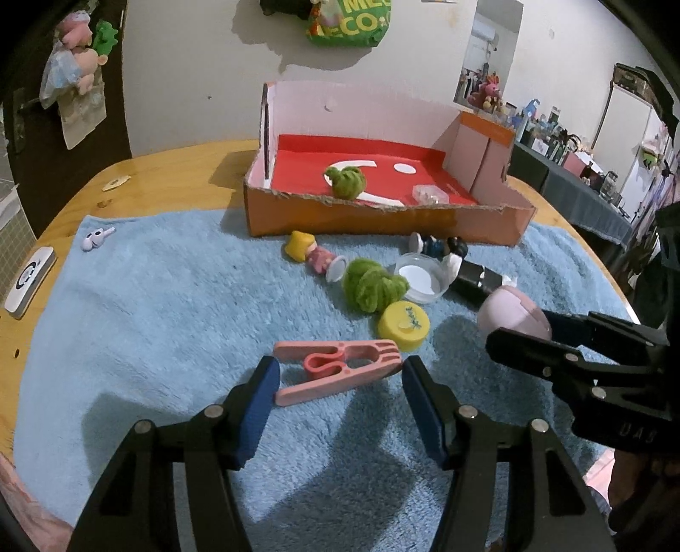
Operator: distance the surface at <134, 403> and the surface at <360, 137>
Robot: Straight line: 393 mm.
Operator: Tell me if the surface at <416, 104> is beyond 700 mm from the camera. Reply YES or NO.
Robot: NO.
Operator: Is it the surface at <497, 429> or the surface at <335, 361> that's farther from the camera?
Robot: I'd go with the surface at <335, 361>.
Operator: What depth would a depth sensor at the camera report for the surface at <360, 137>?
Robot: It's about 330 mm away.
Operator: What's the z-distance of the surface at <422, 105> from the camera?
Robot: That's 294 mm.
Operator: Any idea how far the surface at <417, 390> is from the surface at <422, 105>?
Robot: My estimate is 381 mm.
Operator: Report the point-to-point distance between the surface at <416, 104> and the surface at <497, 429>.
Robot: That's roughly 395 mm.
